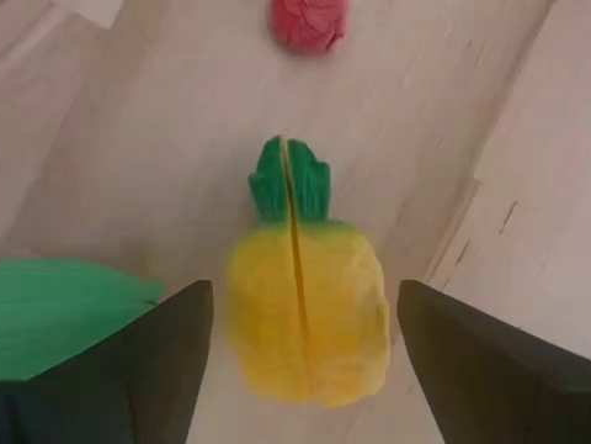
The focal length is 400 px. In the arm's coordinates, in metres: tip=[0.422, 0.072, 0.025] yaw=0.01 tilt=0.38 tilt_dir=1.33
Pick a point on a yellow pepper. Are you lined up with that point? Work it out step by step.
Yellow pepper: pixel (305, 302)
Going straight down, the gripper lands at: (312, 292)
Error right in the image ≈ -0.003 m
Error up in the image ≈ -0.002 m
Image right, in the arm's axes = (cos(yaw), sin(yaw)) = (cos(0.01), sin(0.01)) = (1.000, 0.010)
Image up, in the arm's axes = (-sin(yaw), cos(yaw)) = (-0.010, 1.000)
Move = error right · image right + error up · image up = -0.003 · (1.000, 0.010) + (-0.002) · (-0.010, 1.000) = (-0.003, -0.002) m
Goal = tip + move = (0.422, 0.072) + (-0.003, -0.002) = (0.419, 0.070) m
Distance to move = √((-0.003)² + (-0.002)²) = 0.004 m
Lined up (within 0.02 m)? 0.004 < 0.02, so yes
